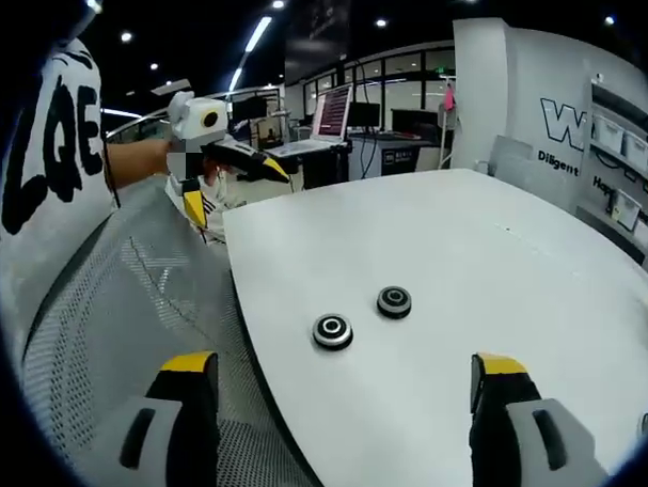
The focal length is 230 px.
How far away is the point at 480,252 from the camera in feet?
1.158

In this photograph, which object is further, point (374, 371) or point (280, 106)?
point (280, 106)

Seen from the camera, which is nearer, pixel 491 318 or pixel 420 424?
pixel 420 424

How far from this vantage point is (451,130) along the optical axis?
2020 mm

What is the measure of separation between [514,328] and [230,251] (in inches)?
19.22

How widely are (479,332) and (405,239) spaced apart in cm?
22.9

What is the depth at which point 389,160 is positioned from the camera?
2.098 metres

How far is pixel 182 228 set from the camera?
0.300 meters

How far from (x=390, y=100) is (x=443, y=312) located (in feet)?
14.434

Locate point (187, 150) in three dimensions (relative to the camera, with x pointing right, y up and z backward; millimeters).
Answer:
(-184, 126, -245)

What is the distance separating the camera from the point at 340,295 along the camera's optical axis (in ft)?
0.975

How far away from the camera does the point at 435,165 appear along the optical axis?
2272 mm

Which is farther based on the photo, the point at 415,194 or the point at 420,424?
the point at 415,194

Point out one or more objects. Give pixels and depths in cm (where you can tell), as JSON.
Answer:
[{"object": "wheels", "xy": [333, 332], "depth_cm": 22.2}, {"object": "mesh chair seat", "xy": [146, 308]}]

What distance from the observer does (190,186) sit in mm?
252

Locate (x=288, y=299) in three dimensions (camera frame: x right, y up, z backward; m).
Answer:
(-0.048, -0.075, -0.296)

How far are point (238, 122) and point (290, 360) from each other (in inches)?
146.51

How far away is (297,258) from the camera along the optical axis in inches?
14.79
